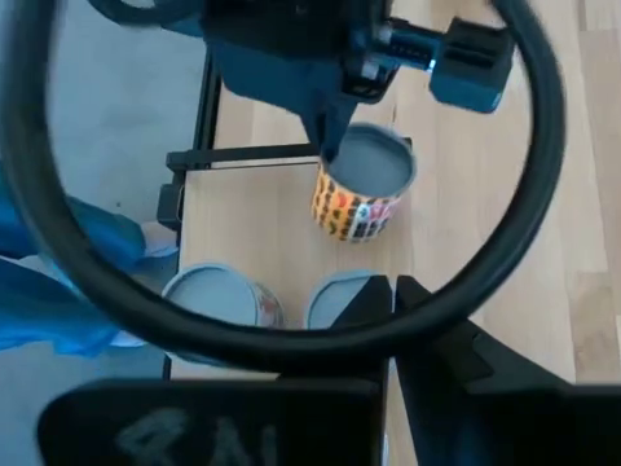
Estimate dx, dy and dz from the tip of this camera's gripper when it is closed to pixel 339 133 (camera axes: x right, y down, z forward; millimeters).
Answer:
(-2, -79, 148)

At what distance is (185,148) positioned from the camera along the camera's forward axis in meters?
1.47

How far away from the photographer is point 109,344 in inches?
50.82

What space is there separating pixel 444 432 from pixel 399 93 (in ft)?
1.73

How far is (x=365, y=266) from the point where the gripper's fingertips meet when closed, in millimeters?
234

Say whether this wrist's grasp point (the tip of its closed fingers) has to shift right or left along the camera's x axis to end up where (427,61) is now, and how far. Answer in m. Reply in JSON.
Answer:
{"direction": "right", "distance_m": 0.035}

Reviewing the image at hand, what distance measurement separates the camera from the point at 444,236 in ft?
1.58

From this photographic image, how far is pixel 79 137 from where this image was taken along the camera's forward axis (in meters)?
1.55

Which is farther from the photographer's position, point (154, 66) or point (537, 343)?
point (154, 66)

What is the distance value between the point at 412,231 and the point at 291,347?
441mm

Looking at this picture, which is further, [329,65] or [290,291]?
[290,291]

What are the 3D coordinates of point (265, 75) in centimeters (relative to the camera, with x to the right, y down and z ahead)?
(-1.9, -6.8, 18.3)

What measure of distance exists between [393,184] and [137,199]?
1.33 meters

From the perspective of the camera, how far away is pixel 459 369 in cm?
6.1

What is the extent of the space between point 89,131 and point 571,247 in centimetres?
158.7

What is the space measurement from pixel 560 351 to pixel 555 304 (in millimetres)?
50

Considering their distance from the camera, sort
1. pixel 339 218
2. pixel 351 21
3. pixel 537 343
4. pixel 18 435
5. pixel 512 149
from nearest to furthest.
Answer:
pixel 351 21
pixel 339 218
pixel 537 343
pixel 512 149
pixel 18 435

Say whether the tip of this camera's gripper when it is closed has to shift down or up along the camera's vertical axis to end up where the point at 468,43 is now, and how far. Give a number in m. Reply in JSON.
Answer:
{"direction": "up", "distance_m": 0.102}

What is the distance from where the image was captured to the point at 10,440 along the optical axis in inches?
52.01

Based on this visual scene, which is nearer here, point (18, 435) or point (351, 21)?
point (351, 21)

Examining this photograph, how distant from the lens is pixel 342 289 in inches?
10.15

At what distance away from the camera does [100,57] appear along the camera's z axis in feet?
5.35

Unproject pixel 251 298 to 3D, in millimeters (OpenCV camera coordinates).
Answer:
(-37, 41, 270)

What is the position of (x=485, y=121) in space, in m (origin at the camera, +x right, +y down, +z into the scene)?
(0.221, -0.141, 0.509)

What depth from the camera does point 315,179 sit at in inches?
14.41

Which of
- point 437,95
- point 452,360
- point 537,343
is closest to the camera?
point 452,360
